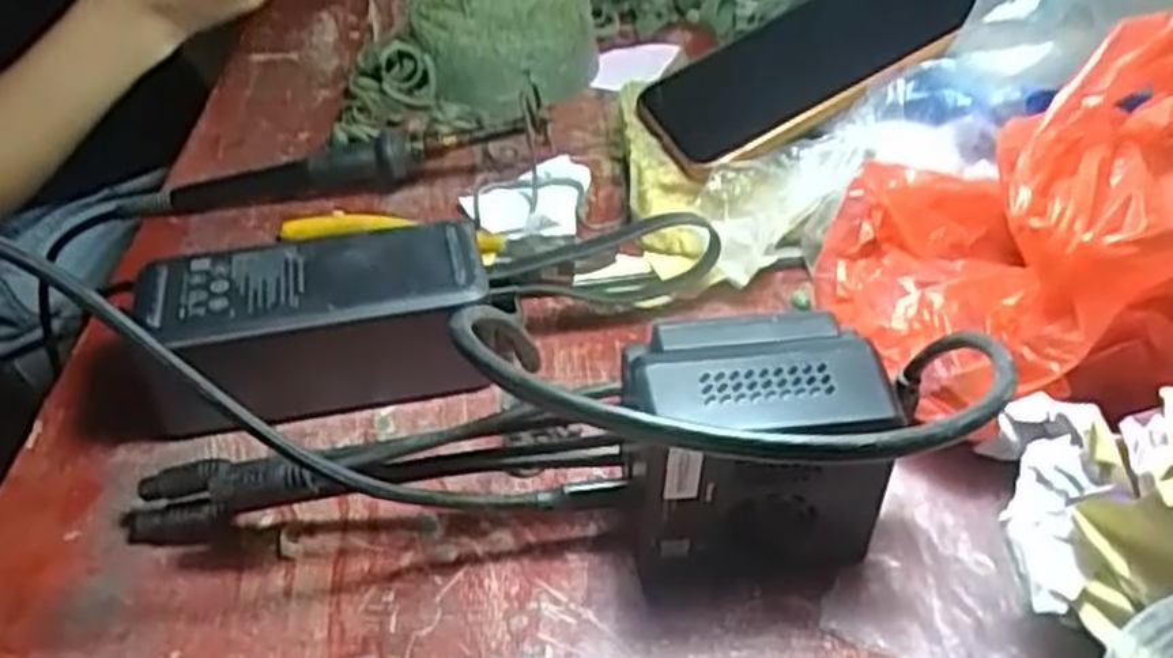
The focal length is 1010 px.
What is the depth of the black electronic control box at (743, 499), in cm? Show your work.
Endpoints: (622, 402), (900, 404)
True size ~ 8.9 cm
Size in the image = sqrt((900 - 622)**2 + (404 - 402)**2) = 278 px
Depth = focal length * true size / size in the image = 1010 * 8.9 / 278 = 32.3 cm
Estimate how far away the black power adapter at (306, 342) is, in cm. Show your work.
Endpoints: (127, 347), (486, 295)
True size ~ 13.7 cm
Size in the image = sqrt((486 - 127)**2 + (347 - 295)**2) = 363 px
Depth = focal length * true size / size in the image = 1010 * 13.7 / 363 = 38.1 cm
